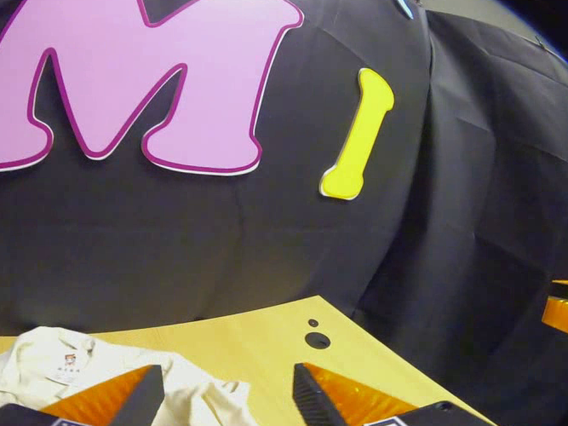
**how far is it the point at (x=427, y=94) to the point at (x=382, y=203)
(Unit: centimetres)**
approx. 37.6 centimetres

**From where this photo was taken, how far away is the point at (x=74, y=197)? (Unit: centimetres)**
approx. 23.2 centimetres

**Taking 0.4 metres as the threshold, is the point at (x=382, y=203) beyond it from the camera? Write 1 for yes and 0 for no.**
1

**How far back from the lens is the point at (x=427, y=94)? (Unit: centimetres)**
approx. 59.9 centimetres

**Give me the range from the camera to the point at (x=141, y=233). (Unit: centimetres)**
approx. 30.7 centimetres

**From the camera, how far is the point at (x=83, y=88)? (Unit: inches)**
approx. 7.4 inches

